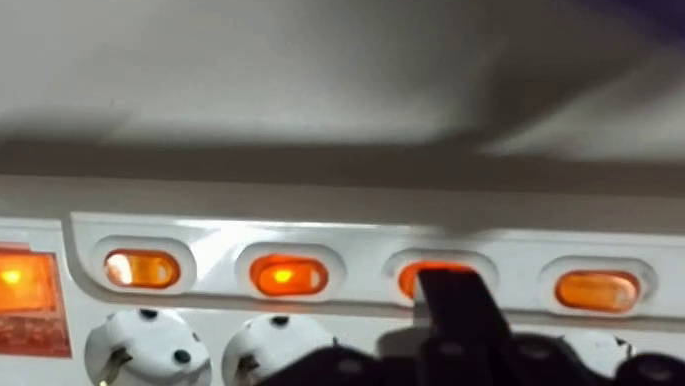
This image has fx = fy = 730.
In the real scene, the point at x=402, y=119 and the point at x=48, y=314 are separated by 12.0 centimetres, point to point.
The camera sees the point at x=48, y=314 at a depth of 21.1 centimetres.
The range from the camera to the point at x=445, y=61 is 21.8 centimetres.
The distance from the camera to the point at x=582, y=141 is 22.3 centimetres.
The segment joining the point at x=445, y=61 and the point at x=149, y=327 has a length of 12.0 centimetres.
